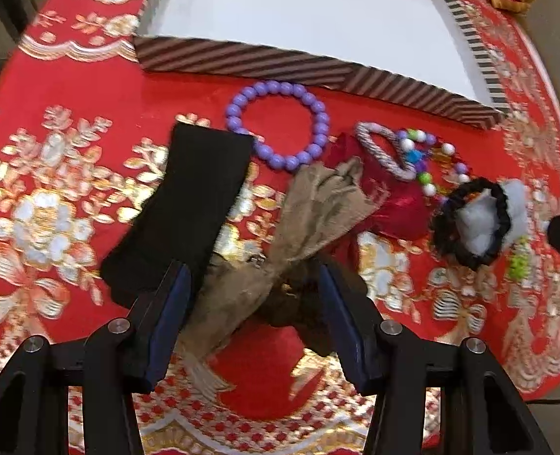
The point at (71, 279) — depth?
148 millimeters
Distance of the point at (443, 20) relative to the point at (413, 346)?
396 millimeters
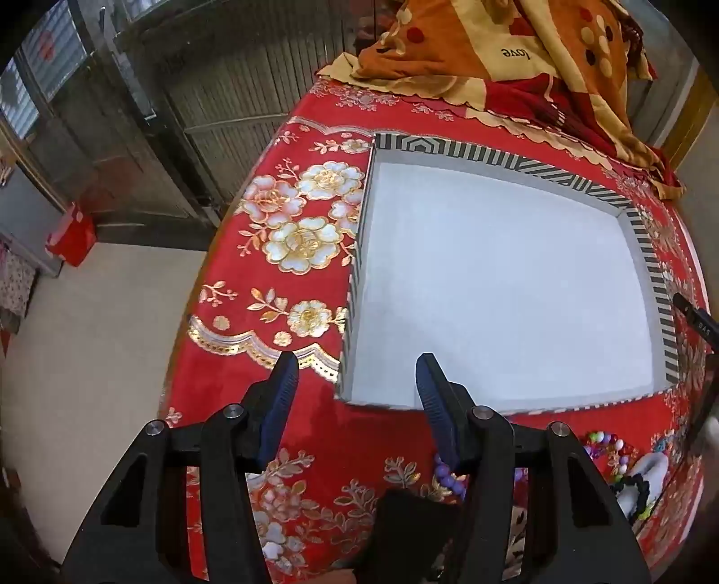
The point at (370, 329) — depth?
190 millimeters
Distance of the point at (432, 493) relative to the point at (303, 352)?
135 millimeters
